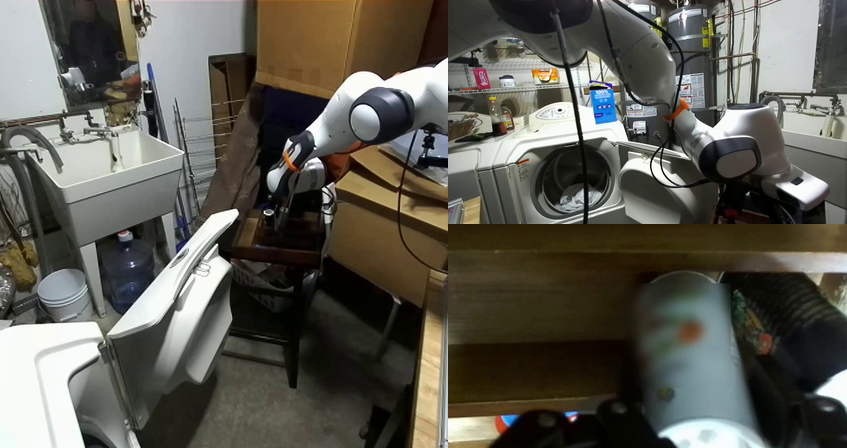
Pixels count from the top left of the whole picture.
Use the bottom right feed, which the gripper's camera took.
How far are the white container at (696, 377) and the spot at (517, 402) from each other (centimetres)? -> 8.9 cm.
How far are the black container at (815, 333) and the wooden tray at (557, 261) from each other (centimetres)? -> 9.9 cm.
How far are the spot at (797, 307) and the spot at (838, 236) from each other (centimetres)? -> 3.8 cm.
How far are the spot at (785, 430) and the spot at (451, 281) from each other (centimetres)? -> 15.2 cm.
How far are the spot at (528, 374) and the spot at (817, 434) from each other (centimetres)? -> 14.2 cm.
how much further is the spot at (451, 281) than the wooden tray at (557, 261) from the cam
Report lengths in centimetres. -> 3.9 cm.
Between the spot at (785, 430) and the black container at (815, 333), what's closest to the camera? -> The spot at (785, 430).
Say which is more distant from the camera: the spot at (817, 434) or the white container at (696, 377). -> The white container at (696, 377).
